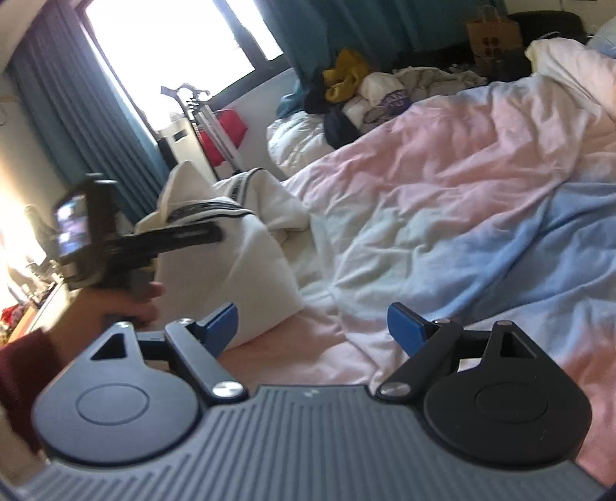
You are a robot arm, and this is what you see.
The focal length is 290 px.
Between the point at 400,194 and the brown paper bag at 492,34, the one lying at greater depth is the brown paper bag at 492,34.
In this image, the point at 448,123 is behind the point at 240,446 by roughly thirty-eight centimetres.
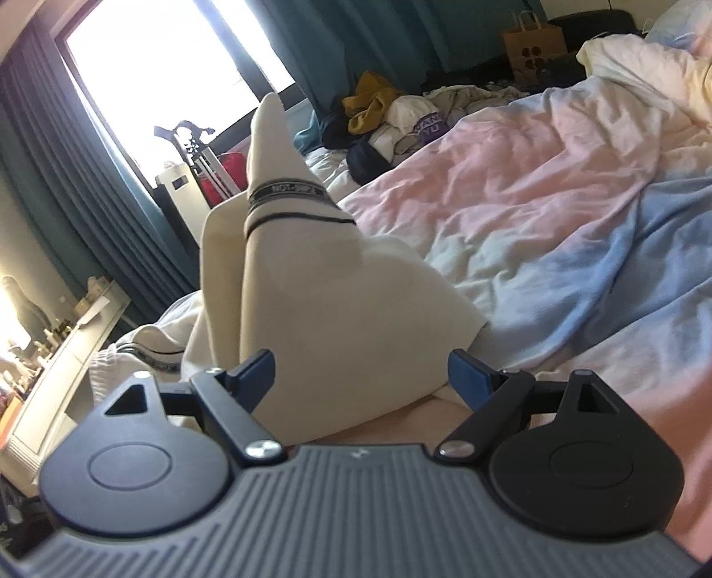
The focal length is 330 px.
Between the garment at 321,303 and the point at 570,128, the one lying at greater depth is the point at 570,128.
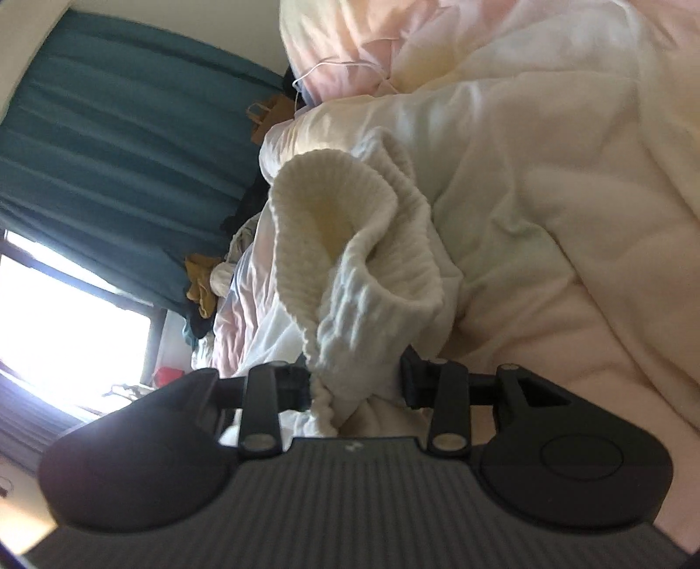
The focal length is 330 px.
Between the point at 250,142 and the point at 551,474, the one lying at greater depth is the point at 250,142.
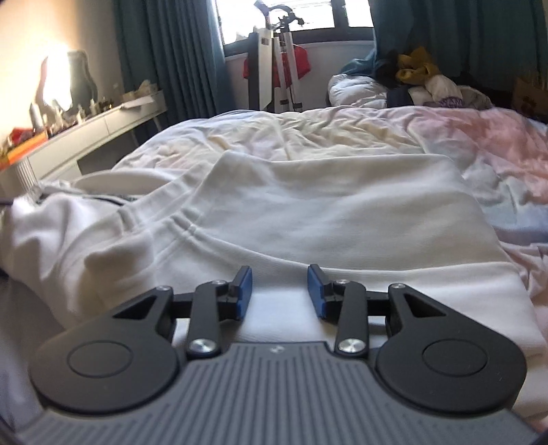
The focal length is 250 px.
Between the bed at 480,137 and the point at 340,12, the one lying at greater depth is the point at 340,12.
